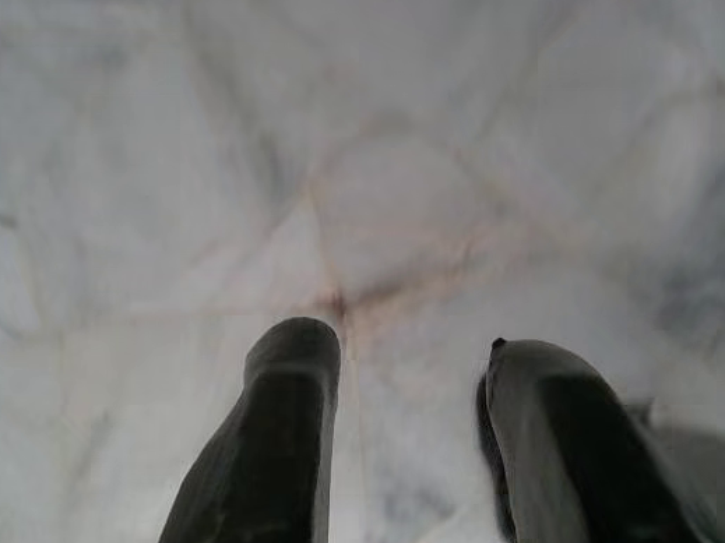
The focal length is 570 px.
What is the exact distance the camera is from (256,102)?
729 mm

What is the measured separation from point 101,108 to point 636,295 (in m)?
0.744

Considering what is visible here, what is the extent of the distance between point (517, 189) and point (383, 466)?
0.353 m

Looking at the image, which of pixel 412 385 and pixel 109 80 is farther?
pixel 109 80

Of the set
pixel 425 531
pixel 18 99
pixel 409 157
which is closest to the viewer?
pixel 425 531

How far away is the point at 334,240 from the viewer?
0.680 meters

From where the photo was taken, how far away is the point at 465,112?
67.7 cm

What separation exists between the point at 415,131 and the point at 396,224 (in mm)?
114

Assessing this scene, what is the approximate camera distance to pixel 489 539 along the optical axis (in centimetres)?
61.1

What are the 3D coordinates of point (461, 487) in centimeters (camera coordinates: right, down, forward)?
(11.0, 24.2, 62.2)

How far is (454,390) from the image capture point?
2.088ft

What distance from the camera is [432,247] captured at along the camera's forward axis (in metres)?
0.660

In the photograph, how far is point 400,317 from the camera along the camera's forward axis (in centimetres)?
65.6

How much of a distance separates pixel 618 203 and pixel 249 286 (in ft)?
1.437

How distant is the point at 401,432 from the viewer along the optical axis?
0.640 meters

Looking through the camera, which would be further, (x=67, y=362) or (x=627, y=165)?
(x=67, y=362)

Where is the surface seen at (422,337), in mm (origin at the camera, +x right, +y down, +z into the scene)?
(68, 76, 649)

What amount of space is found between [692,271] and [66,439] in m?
0.774

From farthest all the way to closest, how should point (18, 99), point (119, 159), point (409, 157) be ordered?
point (18, 99)
point (119, 159)
point (409, 157)

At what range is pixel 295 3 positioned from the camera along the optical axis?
2.481ft

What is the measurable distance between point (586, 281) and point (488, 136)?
0.201 meters

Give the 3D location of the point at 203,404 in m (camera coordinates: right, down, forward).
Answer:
(-0.194, 0.162, 0.683)

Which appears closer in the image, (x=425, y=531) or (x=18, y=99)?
(x=425, y=531)
